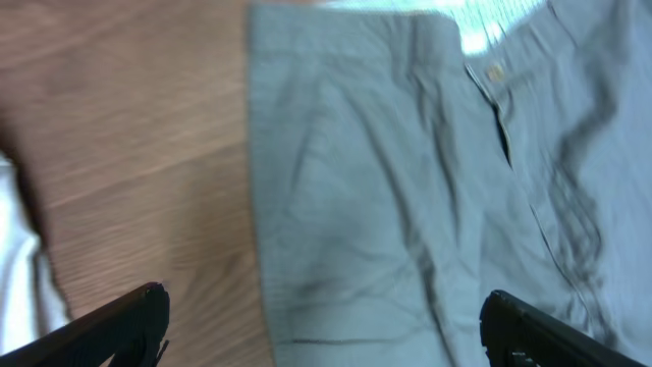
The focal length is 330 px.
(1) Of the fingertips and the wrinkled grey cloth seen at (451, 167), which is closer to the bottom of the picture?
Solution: The fingertips are nearer the bottom of the picture than the wrinkled grey cloth seen at (451, 167).
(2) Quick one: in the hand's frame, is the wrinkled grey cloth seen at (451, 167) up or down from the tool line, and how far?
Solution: It's 0.044 m down in the gripper's frame.
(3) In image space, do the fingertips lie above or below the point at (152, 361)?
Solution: In the image, the fingertips are above the point at (152, 361).
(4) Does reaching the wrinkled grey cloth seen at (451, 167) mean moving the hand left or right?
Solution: Right, as far as I can tell.
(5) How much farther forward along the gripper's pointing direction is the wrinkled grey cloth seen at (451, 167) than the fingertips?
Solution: That'd be 0.201 m.
